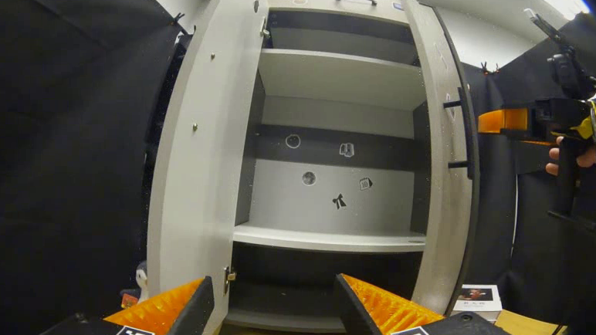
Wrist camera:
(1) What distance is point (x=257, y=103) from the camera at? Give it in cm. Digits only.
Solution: 61.7
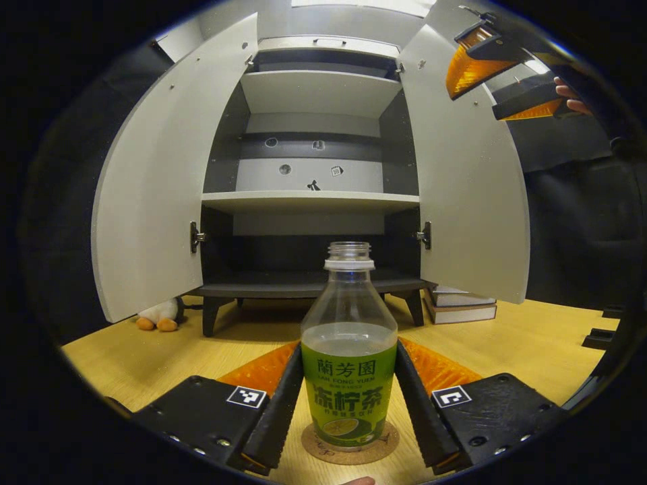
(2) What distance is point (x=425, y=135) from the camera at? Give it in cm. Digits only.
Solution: 38.5
